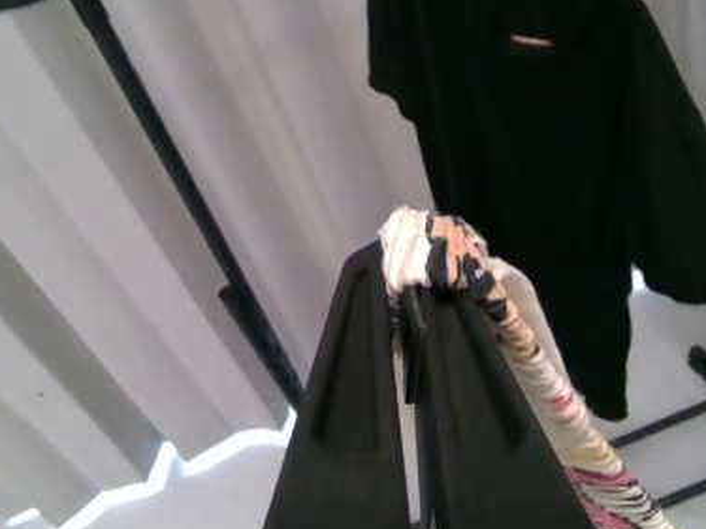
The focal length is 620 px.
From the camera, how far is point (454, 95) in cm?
74.0

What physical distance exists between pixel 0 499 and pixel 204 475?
1.509 feet

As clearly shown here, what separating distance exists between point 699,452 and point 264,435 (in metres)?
0.92

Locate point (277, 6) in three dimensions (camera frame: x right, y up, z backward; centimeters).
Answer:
(-12.2, 42.3, -101.5)

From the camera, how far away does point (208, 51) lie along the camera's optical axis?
1.03 meters

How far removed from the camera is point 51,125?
1015 millimetres

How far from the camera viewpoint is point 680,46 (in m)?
1.22

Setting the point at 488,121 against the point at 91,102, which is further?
the point at 91,102

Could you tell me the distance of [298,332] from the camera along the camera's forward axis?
1372 mm

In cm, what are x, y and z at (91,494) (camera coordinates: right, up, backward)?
(-62.1, -54.9, -143.2)

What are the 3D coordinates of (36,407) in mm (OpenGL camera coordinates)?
(-666, -303, -1272)

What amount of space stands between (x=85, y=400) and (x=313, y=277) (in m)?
0.57

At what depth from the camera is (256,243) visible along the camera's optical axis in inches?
48.86

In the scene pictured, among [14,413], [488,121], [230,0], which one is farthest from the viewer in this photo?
[14,413]

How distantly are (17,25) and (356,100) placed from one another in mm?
559

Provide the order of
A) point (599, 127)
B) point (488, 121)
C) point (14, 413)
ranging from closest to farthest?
point (599, 127)
point (488, 121)
point (14, 413)

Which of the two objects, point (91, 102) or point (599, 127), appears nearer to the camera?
point (599, 127)

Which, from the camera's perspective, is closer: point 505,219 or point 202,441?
point 505,219

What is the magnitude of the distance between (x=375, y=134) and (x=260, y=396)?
0.66m

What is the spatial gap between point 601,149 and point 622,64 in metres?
0.09

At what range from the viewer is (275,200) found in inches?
47.19

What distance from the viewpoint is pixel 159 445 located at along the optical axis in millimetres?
1446

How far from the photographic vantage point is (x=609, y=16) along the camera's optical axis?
1.685 ft
